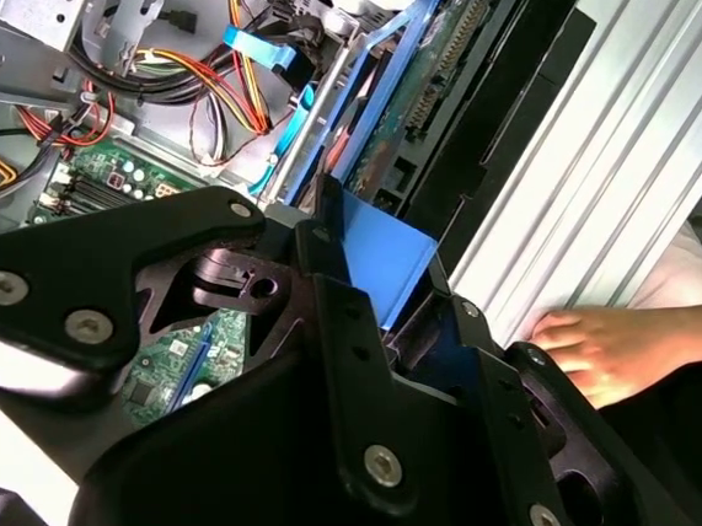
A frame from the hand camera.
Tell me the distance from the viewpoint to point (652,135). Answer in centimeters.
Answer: About 45.3cm.
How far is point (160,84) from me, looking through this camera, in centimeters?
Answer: About 32.9cm.
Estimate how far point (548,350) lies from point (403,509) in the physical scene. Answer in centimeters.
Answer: About 43.9cm.
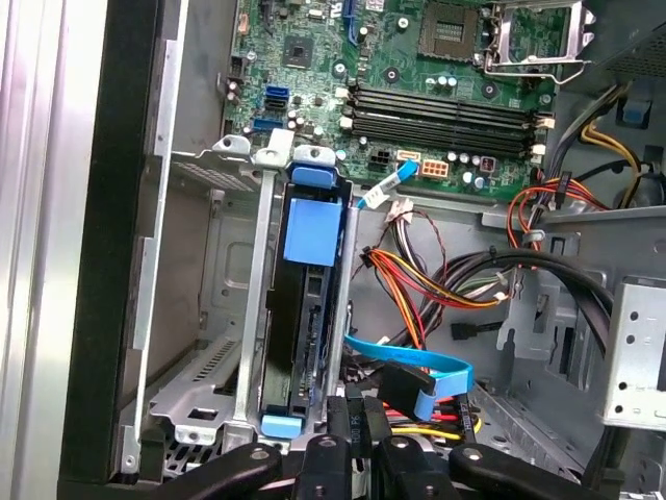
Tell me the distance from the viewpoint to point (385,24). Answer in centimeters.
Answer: About 30.6cm.
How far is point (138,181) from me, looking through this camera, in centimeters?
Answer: About 15.3cm.
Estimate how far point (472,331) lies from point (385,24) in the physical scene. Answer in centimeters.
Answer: About 24.6cm.
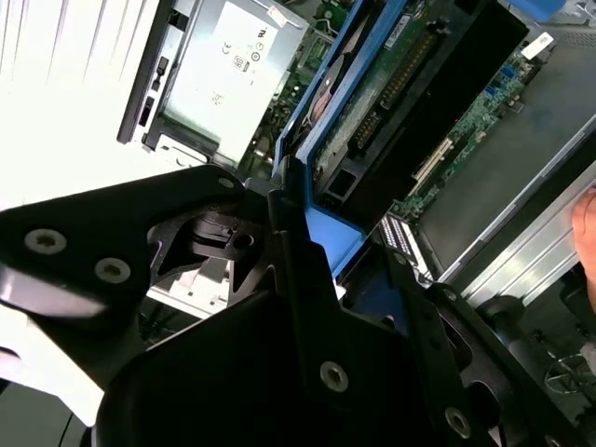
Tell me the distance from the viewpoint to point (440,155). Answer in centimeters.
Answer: About 45.4cm.
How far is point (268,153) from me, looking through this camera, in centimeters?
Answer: About 44.2cm.
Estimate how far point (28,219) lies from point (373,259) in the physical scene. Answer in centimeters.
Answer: About 10.0cm.
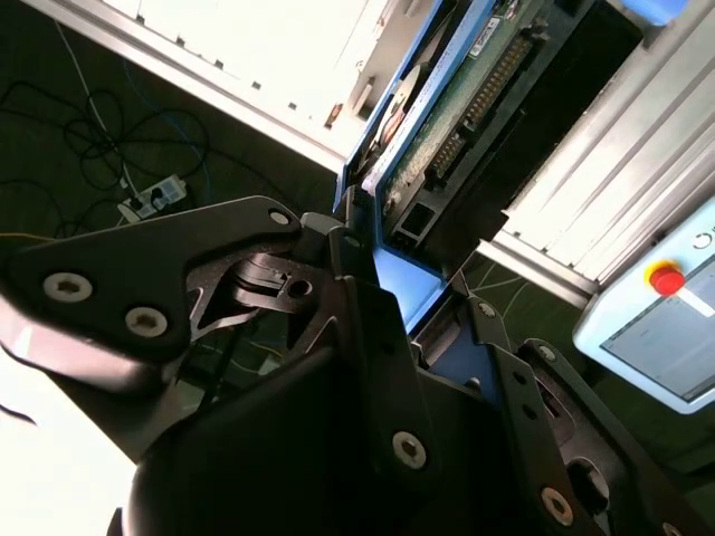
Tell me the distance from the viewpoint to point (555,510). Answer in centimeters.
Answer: About 7.1cm.
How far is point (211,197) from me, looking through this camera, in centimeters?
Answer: About 139.9cm.
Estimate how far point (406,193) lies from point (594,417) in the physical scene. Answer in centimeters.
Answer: About 7.9cm.
